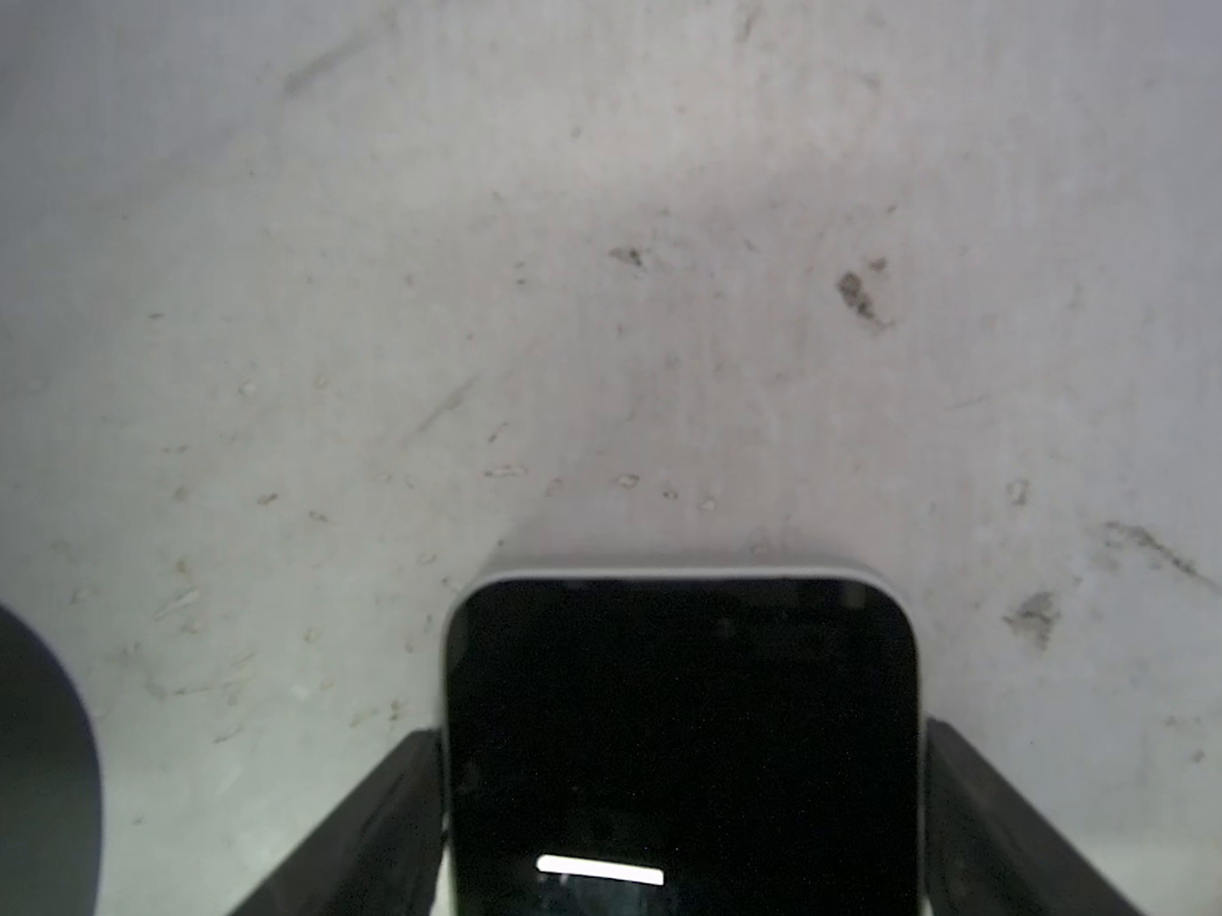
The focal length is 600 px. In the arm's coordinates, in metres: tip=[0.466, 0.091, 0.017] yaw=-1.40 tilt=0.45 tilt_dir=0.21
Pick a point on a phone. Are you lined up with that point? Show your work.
Phone: pixel (682, 776)
Spot straight below the gripper: (674, 760)
Gap right in the image ~ 0.001 m
Gap up in the image ~ 0.002 m
Image right, in the arm's axes = (cos(yaw), sin(yaw)) = (cos(-1.40), sin(-1.40)) = (0.170, -0.985)
Image up, in the arm's axes = (-sin(yaw), cos(yaw)) = (0.985, 0.170)
Move = gap right * image right + gap up * image up = 0.001 * (0.170, -0.985) + 0.002 * (0.985, 0.170) = (0.002, -0.001) m
New position = tip + move = (0.466, 0.091) + (0.002, -0.001) = (0.468, 0.090) m
Distance to move = sqrt(0.002**2 + (-0.001)**2) = 0.002 m
Lined up (within 0.02 m)? 0.002 < 0.02, so yes
